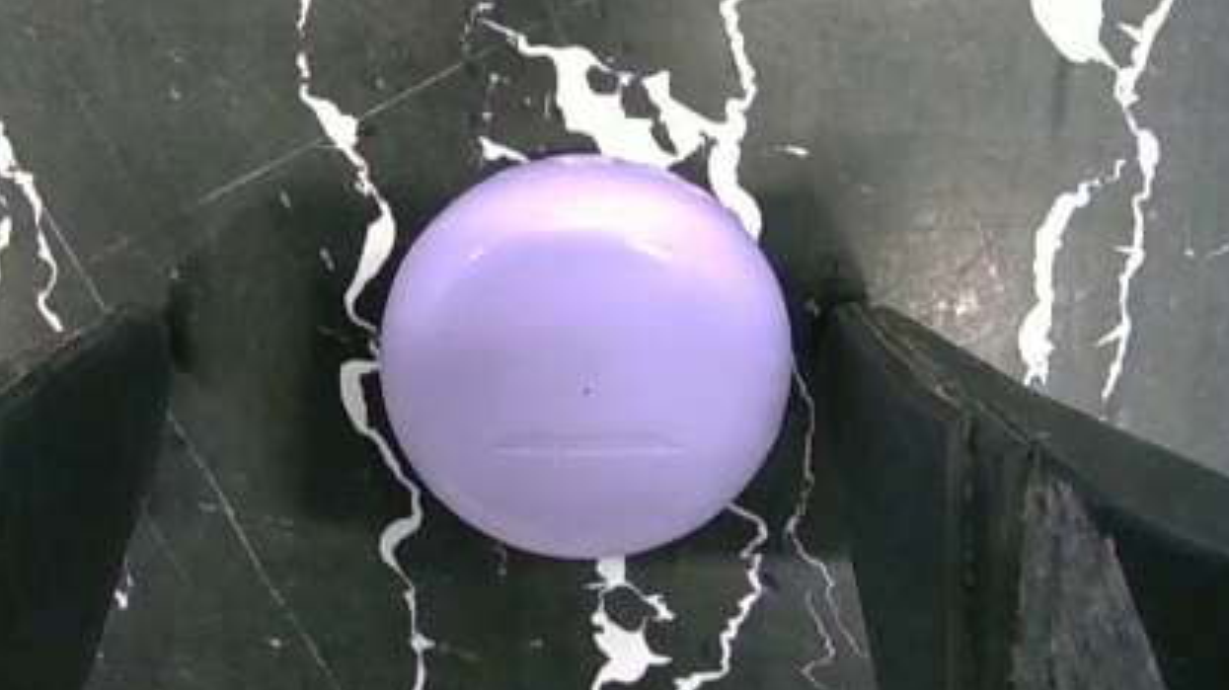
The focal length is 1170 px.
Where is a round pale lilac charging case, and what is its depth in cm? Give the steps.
Pixel: (584, 318)
Endpoints: (383, 358), (789, 358)
Size in pixels = 789 - 383 = 406 px
Physical size ≈ 4.7 cm
Depth = focal length · physical size / size in pixels = 1170 · 4.7 / 406 = 13.5 cm
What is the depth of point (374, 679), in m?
0.17
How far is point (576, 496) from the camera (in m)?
0.14
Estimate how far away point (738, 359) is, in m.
0.13
